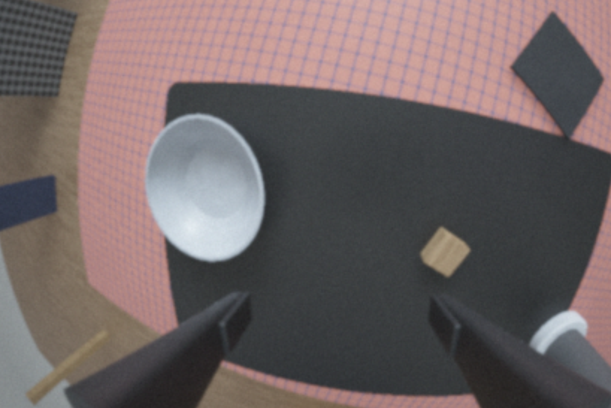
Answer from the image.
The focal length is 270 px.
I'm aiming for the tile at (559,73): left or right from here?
Right for the tile at (559,73).
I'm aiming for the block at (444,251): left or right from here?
Right for the block at (444,251).
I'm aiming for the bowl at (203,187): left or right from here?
Left for the bowl at (203,187).
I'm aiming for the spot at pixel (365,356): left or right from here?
Right for the spot at pixel (365,356).
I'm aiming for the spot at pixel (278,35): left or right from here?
Left for the spot at pixel (278,35).
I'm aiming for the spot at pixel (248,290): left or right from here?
Left for the spot at pixel (248,290).
